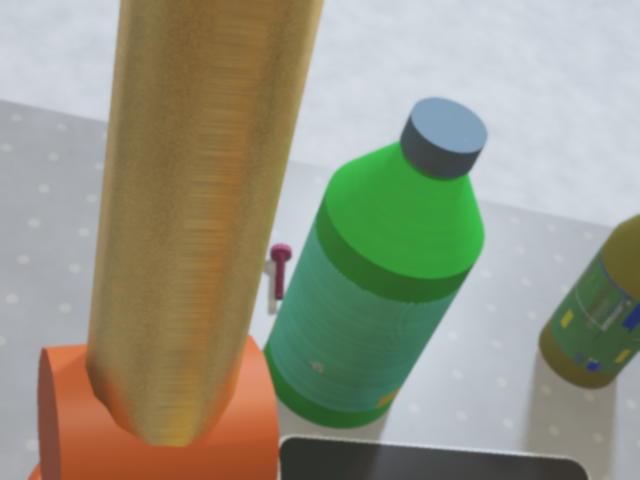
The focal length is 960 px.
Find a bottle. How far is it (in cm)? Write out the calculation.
Position in the image: (379, 269)
Edges: (313, 221), (452, 302)
Apparent size = √((452 − 313)² + (302 − 221)²) = 161 px
Real size ≈ 6.5 cm
Depth = focal length × real size / apparent size = 960 × 6.5 / 161 = 38.8 cm
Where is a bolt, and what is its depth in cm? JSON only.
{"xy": [280, 259], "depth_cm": 49.0}
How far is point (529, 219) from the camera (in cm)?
57.8
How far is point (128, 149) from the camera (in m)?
0.229
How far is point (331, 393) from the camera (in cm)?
42.1
